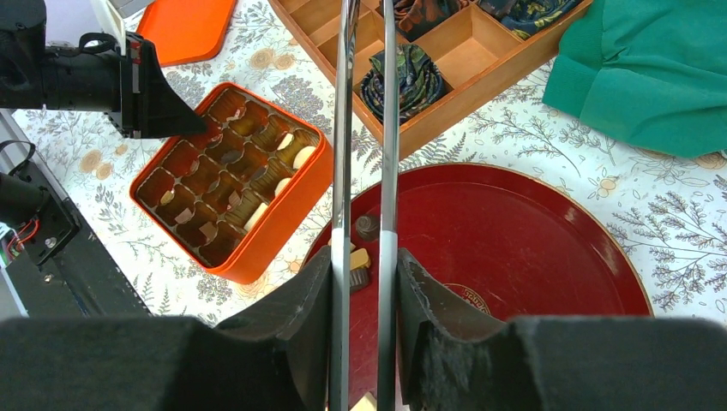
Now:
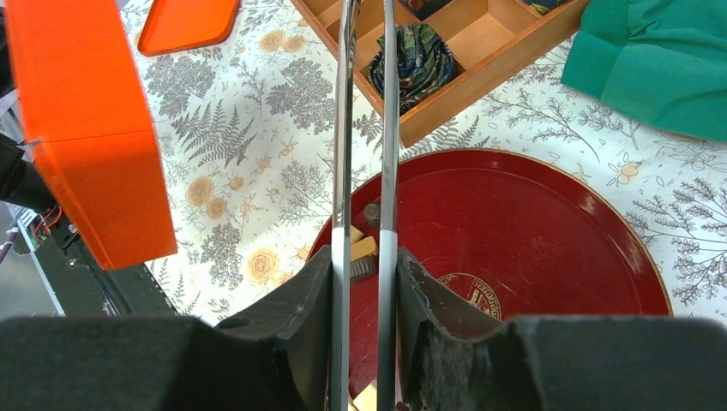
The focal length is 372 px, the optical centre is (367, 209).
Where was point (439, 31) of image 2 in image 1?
[428, 52]
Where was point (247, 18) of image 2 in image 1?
[237, 36]
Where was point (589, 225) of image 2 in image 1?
[573, 236]
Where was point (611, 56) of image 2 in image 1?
[588, 79]
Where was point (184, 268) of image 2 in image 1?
[170, 283]
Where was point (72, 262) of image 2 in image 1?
[48, 278]
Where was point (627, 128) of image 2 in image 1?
[605, 145]
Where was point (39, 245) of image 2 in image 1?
[11, 261]
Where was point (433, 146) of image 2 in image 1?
[422, 161]
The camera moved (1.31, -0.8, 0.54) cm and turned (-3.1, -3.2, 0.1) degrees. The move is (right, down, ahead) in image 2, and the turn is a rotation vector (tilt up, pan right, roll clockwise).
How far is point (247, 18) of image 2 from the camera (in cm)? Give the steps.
Same point in image 1: (237, 36)
Lens distortion: small
With the camera's turn undone = (237, 36) rotated by (3.1, 3.2, -0.1) degrees = (256, 14)
Shift in x = 256 - 247 = 9 px, too small to triangulate
Depth ≈ 56.4 cm
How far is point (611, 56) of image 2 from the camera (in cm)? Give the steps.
Same point in image 1: (588, 79)
Lens distortion: small
With the camera's turn undone = (588, 79) rotated by (3.1, 3.2, -0.1) degrees = (622, 50)
Shift in x = 622 - 611 = 11 px
Pixels from centre = 622 - 367 = 255 px
Depth = (focal length * move right - pixels from centre * move ahead) / shift = (372 * 1.31 - 255 * 0.54) / 11 = (487.32 - 137.7) / 11 = 349.62 / 11 = 31.8 cm
